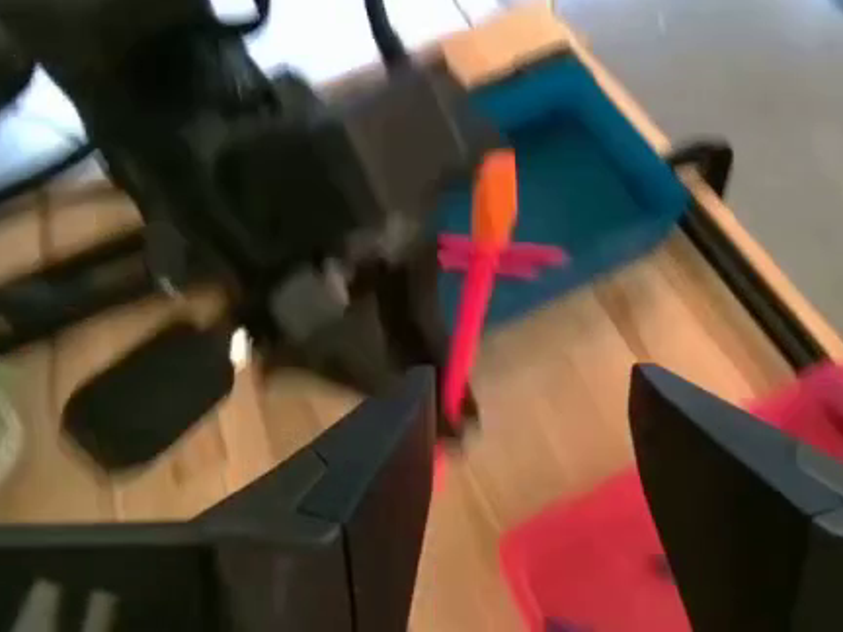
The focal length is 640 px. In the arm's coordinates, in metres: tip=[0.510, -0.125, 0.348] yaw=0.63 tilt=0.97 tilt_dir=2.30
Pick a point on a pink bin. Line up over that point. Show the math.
Pink bin: at (607, 551)
Where the gripper would land: (573, 629)
Gap right in the picture ≈ 0.026 m
Gap up in the picture ≈ 0.046 m
Picture right, in the arm's axes = (cos(yaw), sin(yaw)) = (cos(0.63), sin(0.63)) = (0.808, 0.589)
Picture up, in the arm's axes = (-sin(yaw), cos(yaw)) = (-0.589, 0.808)
Move = gap right * picture right + gap up * picture up = 0.026 * (0.808, 0.589) + 0.046 * (-0.589, 0.808) = (-0.006, 0.052) m
Target = tip + move = (0.510, -0.125) + (-0.006, 0.052) = (0.504, -0.073) m
Length of the move = sqrt((-0.006)^2 + 0.052^2) = 0.052 m
Already lined up (within 0.02 m)? 0.052 >= 0.02, so no
